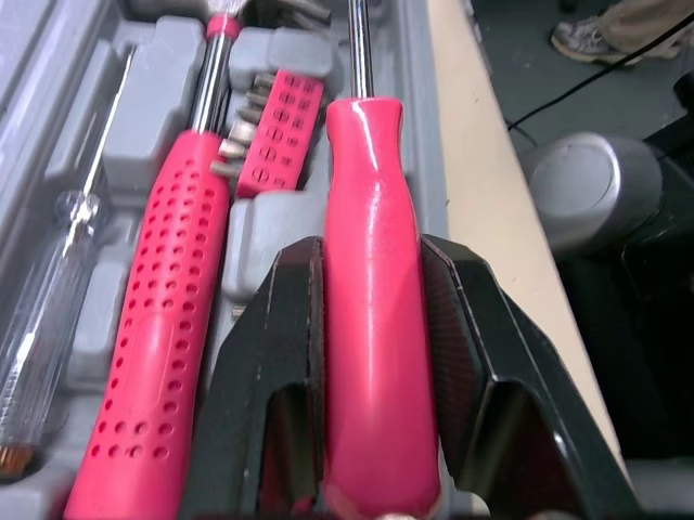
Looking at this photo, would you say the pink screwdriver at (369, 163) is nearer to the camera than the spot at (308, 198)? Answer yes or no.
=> yes
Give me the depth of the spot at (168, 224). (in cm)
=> 10.8 centimeters
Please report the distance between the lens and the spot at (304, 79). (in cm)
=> 13.7 centimeters
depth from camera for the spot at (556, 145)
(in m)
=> 0.339 meters
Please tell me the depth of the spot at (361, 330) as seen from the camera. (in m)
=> 0.076 meters
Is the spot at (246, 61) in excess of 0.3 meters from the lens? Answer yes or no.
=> no
